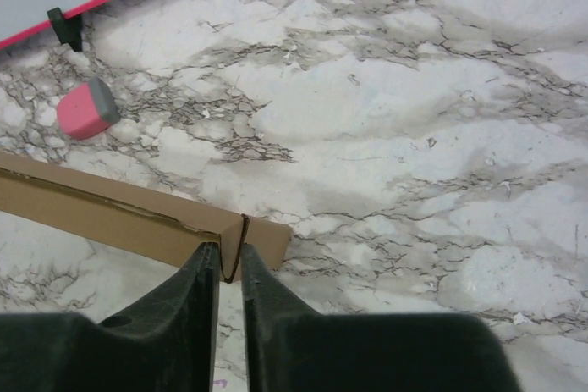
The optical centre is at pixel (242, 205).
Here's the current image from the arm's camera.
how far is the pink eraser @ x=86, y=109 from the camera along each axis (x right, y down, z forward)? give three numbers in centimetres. (-14.1, -8.7, 33.2)
